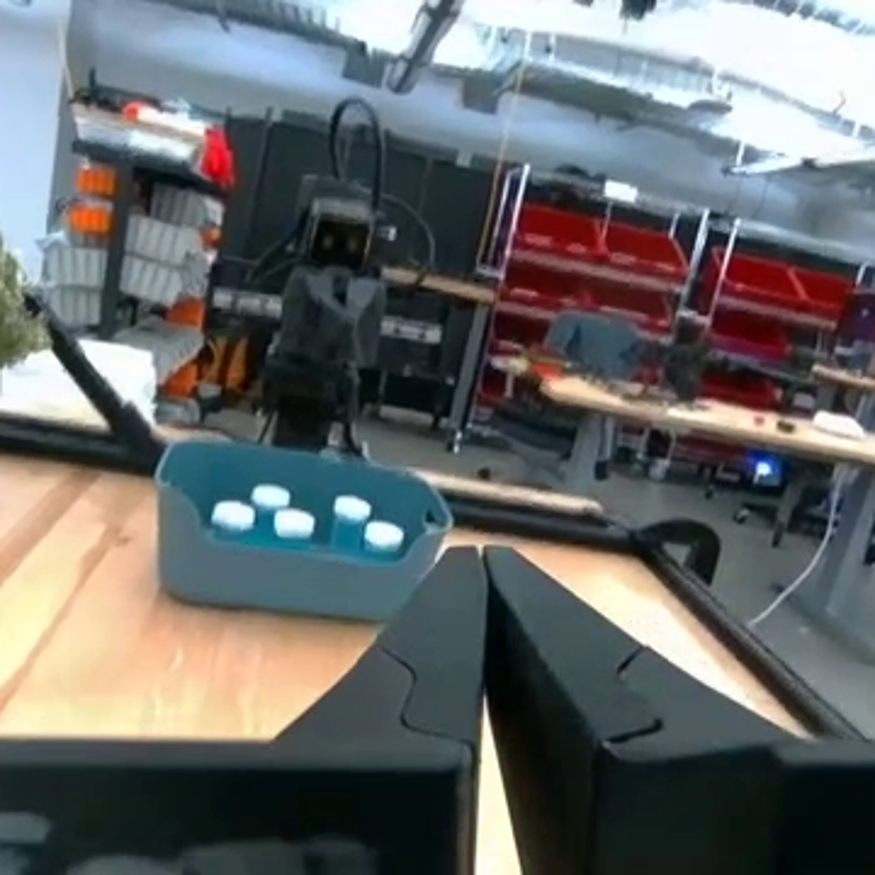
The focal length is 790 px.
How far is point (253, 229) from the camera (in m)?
4.574
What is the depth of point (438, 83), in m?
5.023
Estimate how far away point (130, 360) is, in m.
2.369
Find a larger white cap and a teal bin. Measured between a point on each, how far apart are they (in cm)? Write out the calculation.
Larger white cap: at (268, 497), depth ≈ 56.7 cm
Teal bin: at (317, 582), depth ≈ 51.9 cm
Offset across the image ≈ 6.6 cm
Depth offset = 56.7 - 51.9 = 4.8 cm
Distance = √(offset across the image² + depth offset²) = √(6.6² + 4.8²) = 8.2 cm
